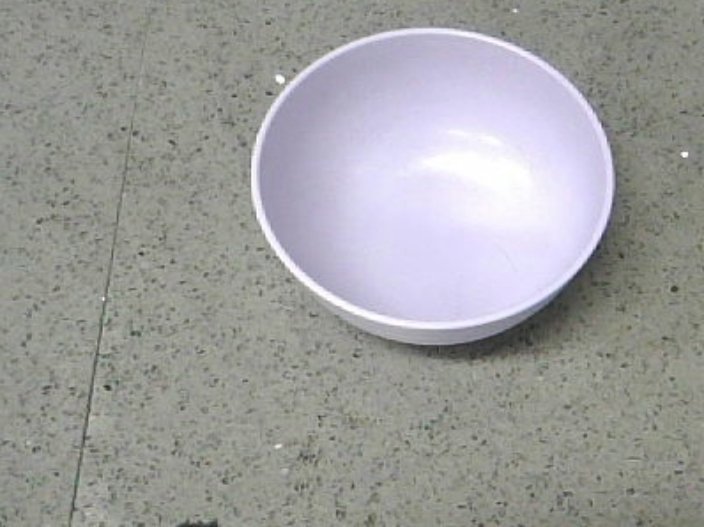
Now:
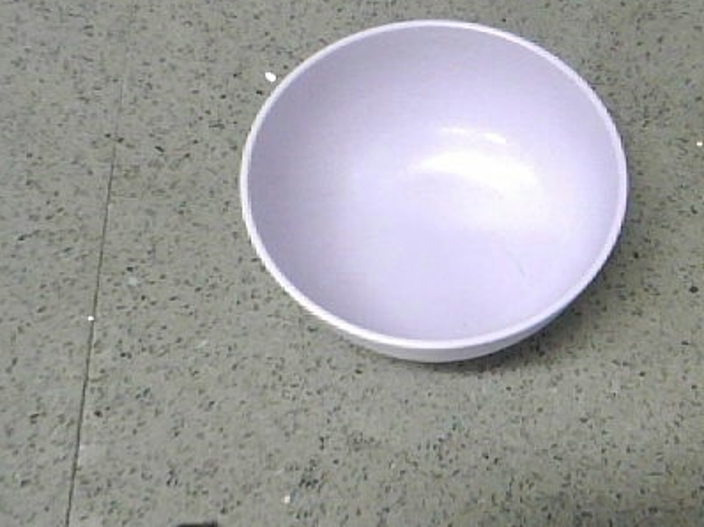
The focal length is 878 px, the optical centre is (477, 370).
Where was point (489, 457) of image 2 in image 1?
[477, 438]
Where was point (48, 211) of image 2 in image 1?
[65, 197]
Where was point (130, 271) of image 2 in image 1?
[141, 255]
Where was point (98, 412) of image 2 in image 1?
[107, 386]
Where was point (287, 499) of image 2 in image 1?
[285, 471]
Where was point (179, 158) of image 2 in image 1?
[191, 152]
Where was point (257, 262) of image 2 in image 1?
[262, 250]
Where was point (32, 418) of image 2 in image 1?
[45, 389]
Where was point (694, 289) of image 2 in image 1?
[675, 288]
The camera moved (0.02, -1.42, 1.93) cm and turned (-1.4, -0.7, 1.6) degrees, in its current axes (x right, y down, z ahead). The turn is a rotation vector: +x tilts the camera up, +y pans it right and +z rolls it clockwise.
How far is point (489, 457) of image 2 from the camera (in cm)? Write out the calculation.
Same point in image 1: (477, 438)
Lens distortion: small
With the camera's turn undone = (477, 438) rotated by (1.4, 0.7, -1.6) degrees = (489, 416)
Disparity in y = 416 - 457 = -41 px
Pixels from centre = 416 - 370 = 46 px
Depth = (focal length * move down - pixels from centre * move ahead) / disparity = (878 * (-1.42) - 46 * 1.93) / (-41) = (-1246.76 - 88.78) / (-41) = -1335.54 / (-41) = 32.6 cm
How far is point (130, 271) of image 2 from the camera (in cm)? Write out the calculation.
Same point in image 1: (141, 255)
Lens distortion: small
With the camera's turn undone = (141, 255) rotated by (1.4, 0.7, -1.6) degrees = (149, 243)
Disparity in y = 243 - 271 = -28 px
Pixels from centre = 243 - 370 = -127 px
Depth = (focal length * move down - pixels from centre * move ahead) / disparity = (878 * (-1.42) - (-127) * 1.93) / (-28) = (-1246.76 - (-245.11)) / (-28) = -1001.65 / (-28) = 35.8 cm
